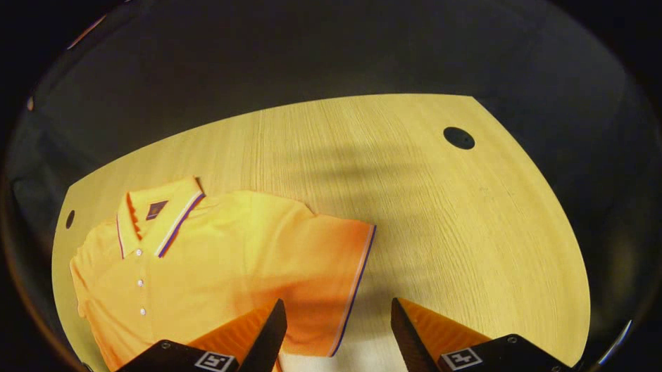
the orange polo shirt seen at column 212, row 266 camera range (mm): 188
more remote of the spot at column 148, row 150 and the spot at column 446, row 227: spot at column 148, row 150
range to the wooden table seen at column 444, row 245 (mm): 197
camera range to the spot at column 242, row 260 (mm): 194
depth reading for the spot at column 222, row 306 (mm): 164
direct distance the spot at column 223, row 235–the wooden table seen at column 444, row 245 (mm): 225
